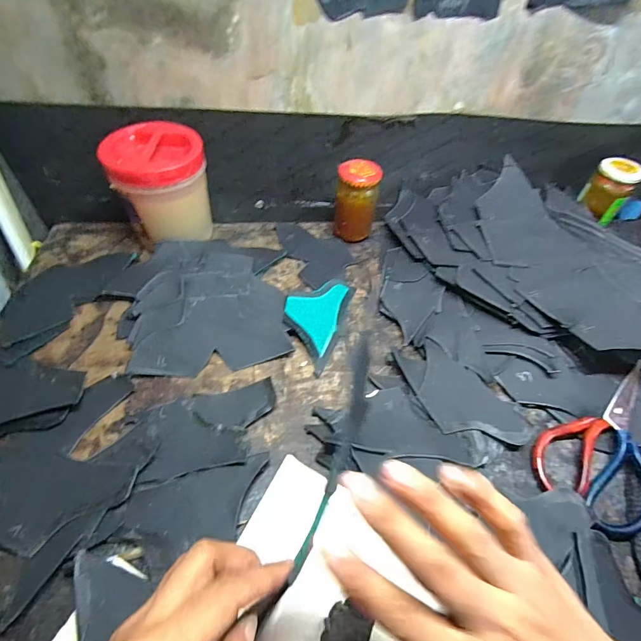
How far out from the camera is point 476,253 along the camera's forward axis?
50.8 cm

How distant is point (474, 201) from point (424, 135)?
13.1 cm

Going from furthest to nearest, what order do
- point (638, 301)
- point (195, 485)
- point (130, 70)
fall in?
point (130, 70)
point (638, 301)
point (195, 485)

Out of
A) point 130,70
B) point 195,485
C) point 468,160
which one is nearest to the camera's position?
point 195,485

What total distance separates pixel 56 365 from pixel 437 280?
1.552 ft

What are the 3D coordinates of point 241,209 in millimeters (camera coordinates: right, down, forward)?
(-139, -195, 665)

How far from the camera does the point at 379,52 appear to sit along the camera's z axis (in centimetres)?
49.3

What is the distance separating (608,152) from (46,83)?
838mm

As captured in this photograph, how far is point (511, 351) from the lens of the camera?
0.446 metres

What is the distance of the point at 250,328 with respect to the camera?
1.497 ft

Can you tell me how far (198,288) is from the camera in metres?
0.467

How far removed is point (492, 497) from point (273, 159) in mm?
554

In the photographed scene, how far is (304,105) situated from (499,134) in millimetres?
300

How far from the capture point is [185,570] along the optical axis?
0.619ft

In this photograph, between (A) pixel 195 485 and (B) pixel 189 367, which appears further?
(B) pixel 189 367

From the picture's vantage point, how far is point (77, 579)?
284 mm

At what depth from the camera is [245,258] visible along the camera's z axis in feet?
1.652

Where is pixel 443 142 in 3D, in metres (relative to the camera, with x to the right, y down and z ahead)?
(0.192, -0.276, 0.586)

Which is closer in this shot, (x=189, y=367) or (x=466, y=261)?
(x=189, y=367)

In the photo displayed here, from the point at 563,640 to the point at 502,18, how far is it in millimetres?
611

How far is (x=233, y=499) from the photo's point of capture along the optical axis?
1.103 feet

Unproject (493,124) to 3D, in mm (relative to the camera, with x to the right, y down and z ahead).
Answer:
(261, -296, 570)
